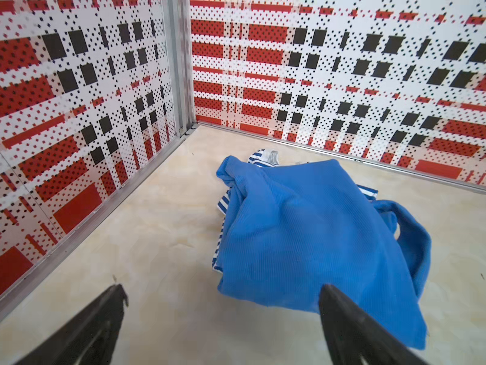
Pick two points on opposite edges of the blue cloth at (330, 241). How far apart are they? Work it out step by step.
Physical size ≈ 19.3 cm
Opposite edges: (226, 213), (428, 268)
Size in the image = √((428 - 226)² + (268 - 213)²) = 209 px
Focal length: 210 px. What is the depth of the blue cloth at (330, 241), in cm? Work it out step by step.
Depth = focal length × physical size / size in the image = 210 × 19.3 / 209 = 19.4 cm
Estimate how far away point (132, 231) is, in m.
0.252
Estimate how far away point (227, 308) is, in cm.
19.6
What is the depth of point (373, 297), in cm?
16.6
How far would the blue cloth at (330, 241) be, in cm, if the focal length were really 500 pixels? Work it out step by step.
Depth = focal length × physical size / size in the image = 500 × 19.3 / 209 = 46.2 cm
